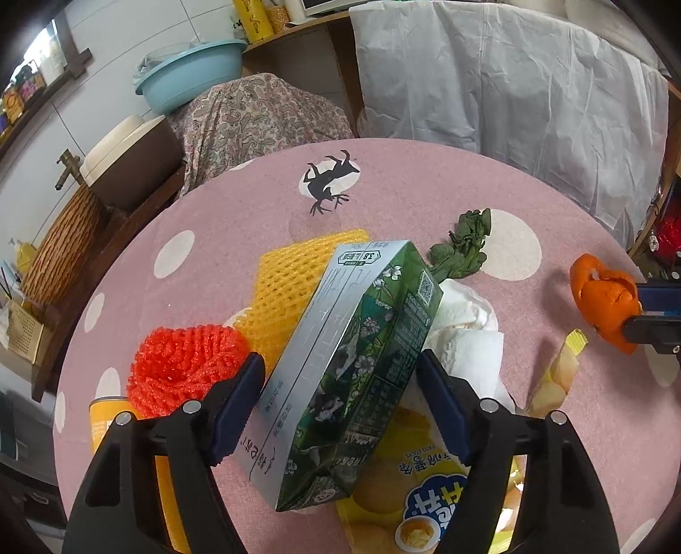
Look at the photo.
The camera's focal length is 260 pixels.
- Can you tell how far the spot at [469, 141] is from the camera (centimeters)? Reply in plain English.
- The z-distance from the camera to the spot at [469, 141] is 48.3 cm.
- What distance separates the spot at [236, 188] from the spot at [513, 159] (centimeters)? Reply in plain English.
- As the crow flies, the spot at [236, 188] to the spot at [513, 159] is 54.2 cm.
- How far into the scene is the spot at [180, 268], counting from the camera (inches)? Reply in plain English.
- From where the picture was taken, the spot at [180, 268] is about 9.6 in away.
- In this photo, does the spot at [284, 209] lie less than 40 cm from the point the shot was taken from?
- Yes.
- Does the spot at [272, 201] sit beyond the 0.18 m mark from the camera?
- Yes.
